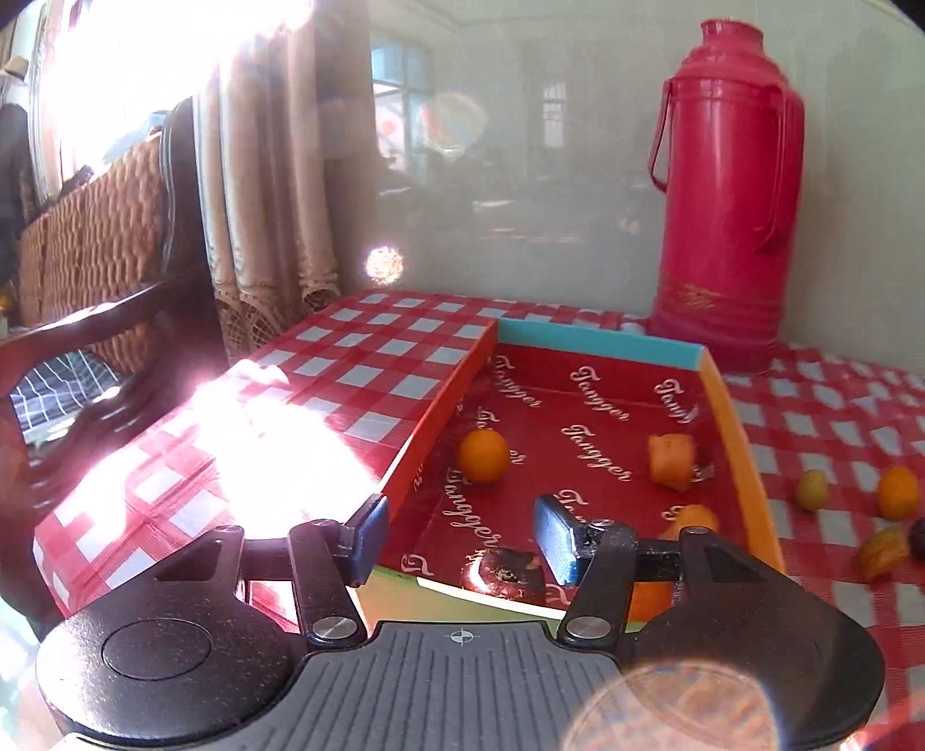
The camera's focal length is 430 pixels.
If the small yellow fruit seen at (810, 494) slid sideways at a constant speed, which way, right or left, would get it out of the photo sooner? right
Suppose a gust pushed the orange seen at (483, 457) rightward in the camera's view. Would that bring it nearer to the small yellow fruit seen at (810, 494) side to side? yes
